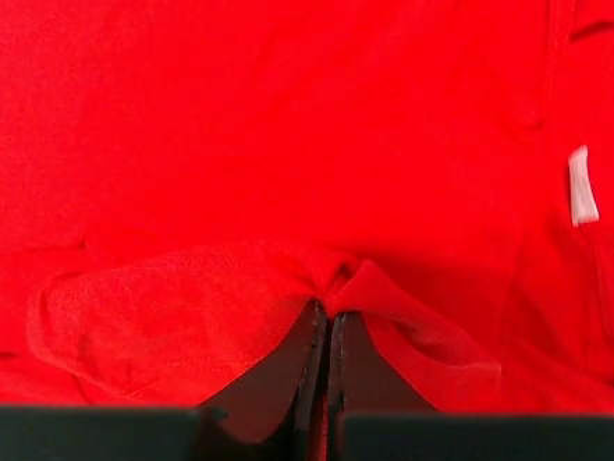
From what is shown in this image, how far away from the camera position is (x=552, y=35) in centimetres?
19.3

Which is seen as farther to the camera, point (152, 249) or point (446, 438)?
point (152, 249)

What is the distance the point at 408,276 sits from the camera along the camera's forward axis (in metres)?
0.214

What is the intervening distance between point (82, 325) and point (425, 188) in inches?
5.69

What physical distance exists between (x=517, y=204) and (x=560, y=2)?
2.92 inches

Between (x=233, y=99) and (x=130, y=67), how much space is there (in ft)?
0.148

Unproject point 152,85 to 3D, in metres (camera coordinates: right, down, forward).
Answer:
(-0.063, -0.059, 0.231)

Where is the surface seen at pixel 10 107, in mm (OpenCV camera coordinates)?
(-125, -51, 243)

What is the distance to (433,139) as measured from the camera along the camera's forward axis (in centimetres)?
21.2

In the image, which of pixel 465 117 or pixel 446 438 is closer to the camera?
pixel 446 438

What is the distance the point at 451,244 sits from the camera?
0.692 feet

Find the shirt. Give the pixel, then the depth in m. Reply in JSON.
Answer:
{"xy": [259, 120], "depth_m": 0.224}

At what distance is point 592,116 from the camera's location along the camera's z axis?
201 mm

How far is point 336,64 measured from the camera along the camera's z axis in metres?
0.214

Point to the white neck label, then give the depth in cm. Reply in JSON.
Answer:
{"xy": [584, 185], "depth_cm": 19.9}

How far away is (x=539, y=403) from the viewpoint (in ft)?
0.695

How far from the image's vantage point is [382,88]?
0.212m

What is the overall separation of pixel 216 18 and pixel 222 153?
53 mm
